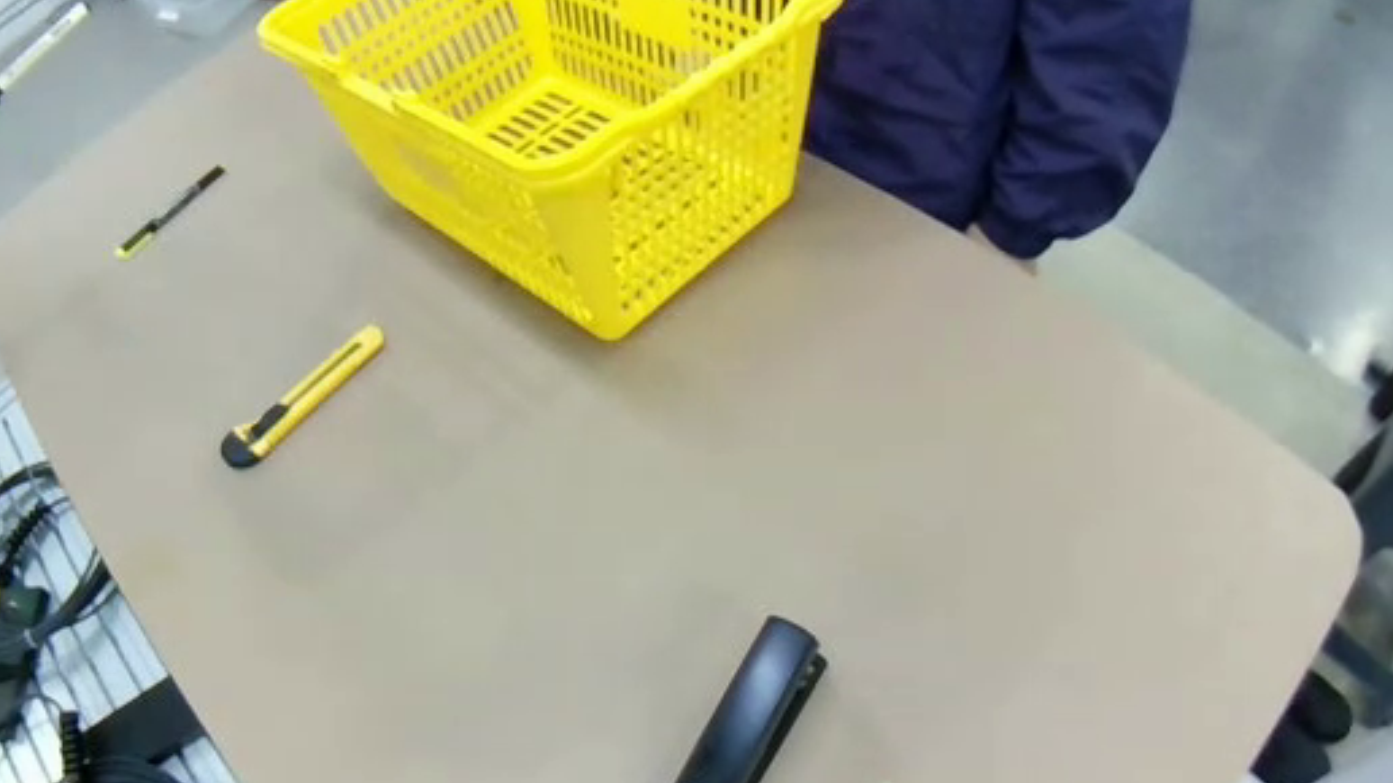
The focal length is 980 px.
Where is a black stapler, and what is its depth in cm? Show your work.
Location: (746, 735)
Edge pixels: (713, 715), (777, 751)
Span in pixels = √((777 − 713)² + (751 − 715)²) = 73 px
Physical span ≈ 3.6 cm
Depth = focal length × physical span ÷ span in pixels = 980 × 3.6 ÷ 73 = 48.3 cm
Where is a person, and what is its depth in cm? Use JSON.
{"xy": [984, 4], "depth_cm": 63.0}
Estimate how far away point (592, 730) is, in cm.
52.2
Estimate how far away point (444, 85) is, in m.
0.754
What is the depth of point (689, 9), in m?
0.632
